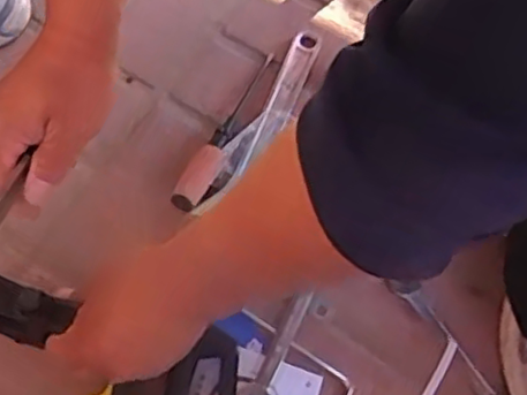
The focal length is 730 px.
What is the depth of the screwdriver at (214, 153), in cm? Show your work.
Opposite edges: (274, 55), (181, 210)
Physical span across the view ≈ 17.6 cm
Span in pixels = √((274 − 181)² + (210 − 55)²) = 181 px
Distance = focal length × physical span ÷ span in pixels = 730 × 17.6 ÷ 181 = 71.0 cm
